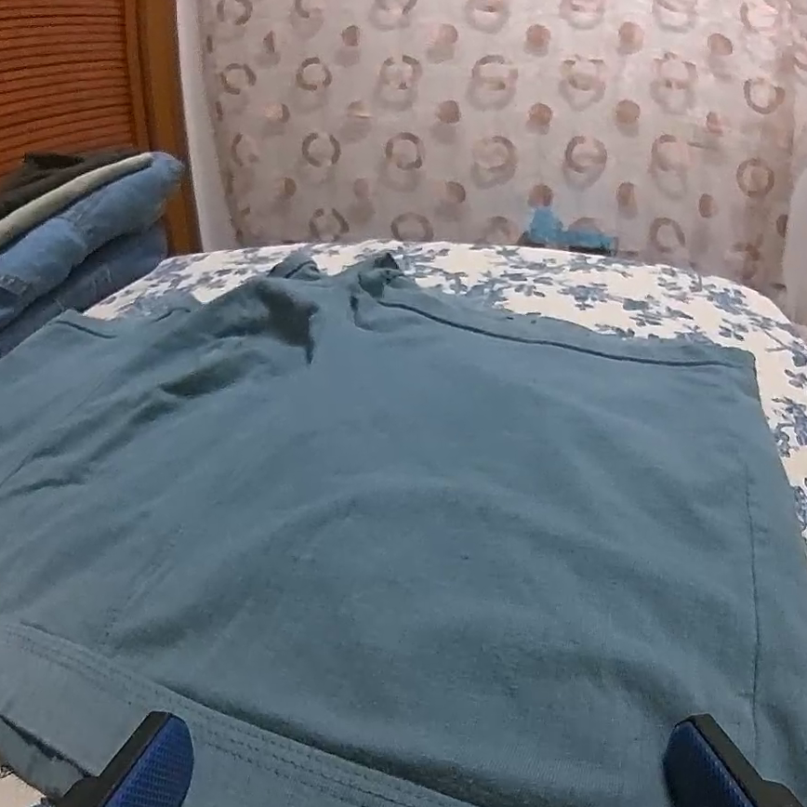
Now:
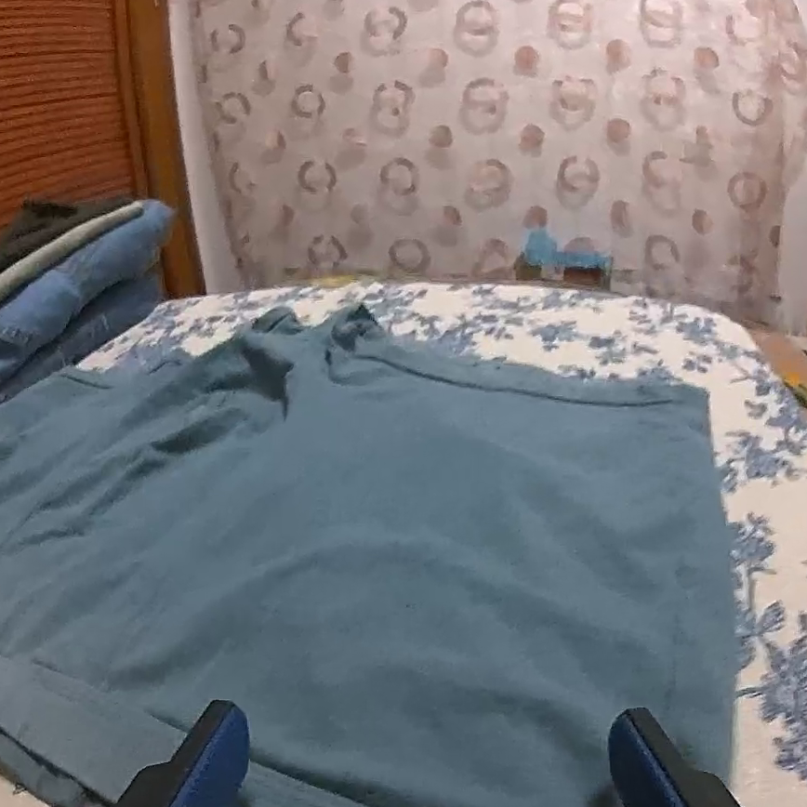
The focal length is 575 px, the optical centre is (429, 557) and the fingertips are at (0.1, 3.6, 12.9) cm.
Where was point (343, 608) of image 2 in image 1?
[388, 559]
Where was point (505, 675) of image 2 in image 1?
[581, 632]
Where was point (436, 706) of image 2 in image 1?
[507, 669]
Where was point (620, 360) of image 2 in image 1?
[656, 322]
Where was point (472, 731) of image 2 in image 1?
[552, 698]
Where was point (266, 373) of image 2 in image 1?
[286, 317]
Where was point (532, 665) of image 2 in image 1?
[609, 621]
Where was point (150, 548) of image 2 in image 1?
[158, 496]
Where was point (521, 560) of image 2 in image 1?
[582, 509]
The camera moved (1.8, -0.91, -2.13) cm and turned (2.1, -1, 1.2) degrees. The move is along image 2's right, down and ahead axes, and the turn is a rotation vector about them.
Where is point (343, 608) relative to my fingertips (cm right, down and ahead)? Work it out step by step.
Match in image 1: (388, 559)
Lens distortion: small
Corrected for the turn = (388, 559) rotated by (-2.1, 1, -1.2) degrees = (398, 581)
Parallax in x = 398 − 343 = 55 px
Pixels from centre = 398 − 429 = -31 px
Depth = (focal length × move right − pixels from centre × move ahead) ÷ parallax = (575 × 1.8 − (-31) × (-2.13)) ÷ 55 = (1035 − 66.03) ÷ 55 = 968.97 ÷ 55 = 17.6 cm
Right of the camera = (x − centre x) × depth ÷ focal length = (343 − 429) × 17.6 ÷ 575 = -2.6 cm
Down from the camera = (y − centre y) × depth ÷ focal length = (608 − 557) × 17.6 ÷ 575 = 1.6 cm
Offset = (right, down, depth) − fingertips = (-2.6, 1.6, 17.6) − (0.1, 3.6, 12.9) = (-2.7, -2.0, 4.7) cm
Between the fingers? no
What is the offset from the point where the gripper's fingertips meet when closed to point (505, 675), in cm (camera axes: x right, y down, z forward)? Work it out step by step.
Match in image 1: (581, 632)
Lens distortion: small
Corrected for the turn = (581, 632) rotated by (-2.1, 1, -1.2) degrees = (594, 651)
Parallax in x = 594 − 505 = 89 px
Pixels from centre = 594 − 429 = 165 px
Depth = (focal length × move right − pixels from centre × move ahead) ÷ parallax = (575 × 1.8 − 165 × (-2.13)) ÷ 89 = (1035 − (-351.45)) ÷ 89 = 1386.45 ÷ 89 = 15.6 cm
Right of the camera = (x − centre x) × depth ÷ focal length = (505 − 429) × 15.6 ÷ 575 = 2.1 cm
Down from the camera = (y − centre y) × depth ÷ focal length = (675 − 557) × 15.6 ÷ 575 = 3.2 cm
Offset = (right, down, depth) − fingertips = (2.1, 3.2, 15.6) − (0.1, 3.6, 12.9) = (2.0, -0.4, 2.7) cm
Between the fingers? no
